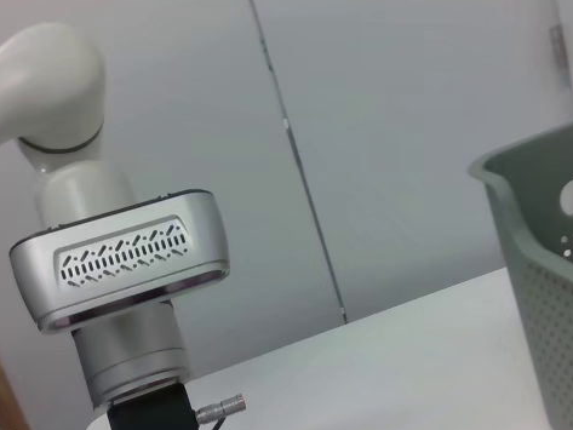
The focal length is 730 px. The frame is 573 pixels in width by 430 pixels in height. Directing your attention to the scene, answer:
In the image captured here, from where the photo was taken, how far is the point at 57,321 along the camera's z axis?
0.381m

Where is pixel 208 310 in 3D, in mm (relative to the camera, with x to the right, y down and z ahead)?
(-88, 108, 825)

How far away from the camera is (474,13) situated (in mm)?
752

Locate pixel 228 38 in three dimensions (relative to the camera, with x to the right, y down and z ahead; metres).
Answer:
(-0.058, -0.177, 0.740)

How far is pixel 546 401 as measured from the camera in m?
0.487

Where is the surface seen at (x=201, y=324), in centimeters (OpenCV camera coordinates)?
(-9.6, 12.4, 82.9)

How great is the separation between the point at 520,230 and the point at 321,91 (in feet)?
1.281

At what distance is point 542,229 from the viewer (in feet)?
1.644

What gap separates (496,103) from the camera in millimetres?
782

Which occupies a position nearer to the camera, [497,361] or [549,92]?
[497,361]

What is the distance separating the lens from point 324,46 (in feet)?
2.462

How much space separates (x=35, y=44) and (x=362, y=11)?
391 millimetres

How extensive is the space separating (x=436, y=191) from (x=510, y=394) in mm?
297

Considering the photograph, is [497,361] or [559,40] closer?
[497,361]

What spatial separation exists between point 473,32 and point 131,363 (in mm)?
516

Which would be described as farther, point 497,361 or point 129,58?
point 129,58

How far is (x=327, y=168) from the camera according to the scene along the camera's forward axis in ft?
2.586

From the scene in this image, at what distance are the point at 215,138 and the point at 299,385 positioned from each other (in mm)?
271

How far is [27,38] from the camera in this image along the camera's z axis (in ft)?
1.450

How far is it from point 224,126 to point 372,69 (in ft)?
0.535

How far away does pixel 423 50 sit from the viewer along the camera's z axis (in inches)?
29.92
